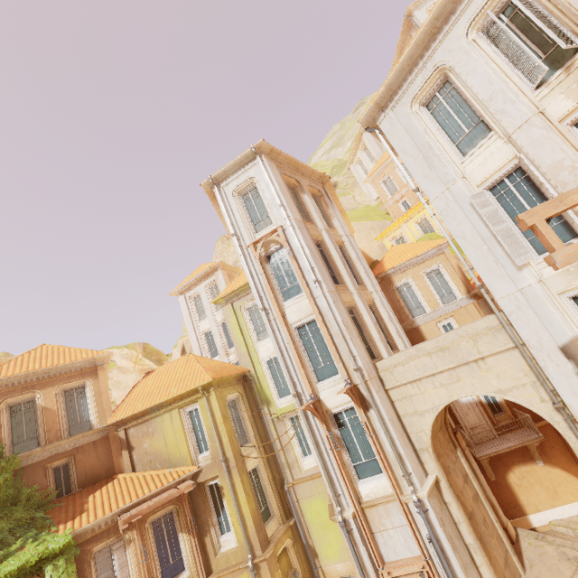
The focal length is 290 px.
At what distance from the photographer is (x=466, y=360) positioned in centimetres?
980

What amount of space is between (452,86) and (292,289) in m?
9.35

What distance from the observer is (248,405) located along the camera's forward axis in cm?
1780

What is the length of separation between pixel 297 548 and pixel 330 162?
52821 mm

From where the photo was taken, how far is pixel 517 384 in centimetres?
902

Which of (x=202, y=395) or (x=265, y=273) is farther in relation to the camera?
(x=202, y=395)

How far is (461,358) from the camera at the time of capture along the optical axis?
998cm

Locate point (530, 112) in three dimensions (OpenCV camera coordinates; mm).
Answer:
(6387, -4668, 7641)

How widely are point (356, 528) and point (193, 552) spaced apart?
28.8ft

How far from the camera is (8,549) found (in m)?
11.4

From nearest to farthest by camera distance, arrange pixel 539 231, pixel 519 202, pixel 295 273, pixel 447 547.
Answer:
pixel 539 231 → pixel 519 202 → pixel 447 547 → pixel 295 273

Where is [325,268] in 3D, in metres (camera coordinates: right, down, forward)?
(1.70, -0.94, 13.41)

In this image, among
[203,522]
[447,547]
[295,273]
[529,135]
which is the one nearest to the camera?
[529,135]

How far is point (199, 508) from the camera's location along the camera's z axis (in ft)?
47.6

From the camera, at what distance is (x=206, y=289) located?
92.6 ft

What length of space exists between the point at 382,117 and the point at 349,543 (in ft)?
50.9

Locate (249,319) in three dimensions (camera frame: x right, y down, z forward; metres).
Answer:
(-2.71, 2.09, 19.97)

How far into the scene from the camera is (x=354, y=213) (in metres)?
36.8

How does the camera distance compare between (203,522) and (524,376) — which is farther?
(203,522)

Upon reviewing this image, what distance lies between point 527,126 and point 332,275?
8.77 metres

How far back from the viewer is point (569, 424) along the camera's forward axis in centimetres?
805

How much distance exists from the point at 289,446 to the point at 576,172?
17359 millimetres

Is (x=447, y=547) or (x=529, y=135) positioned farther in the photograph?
(x=447, y=547)
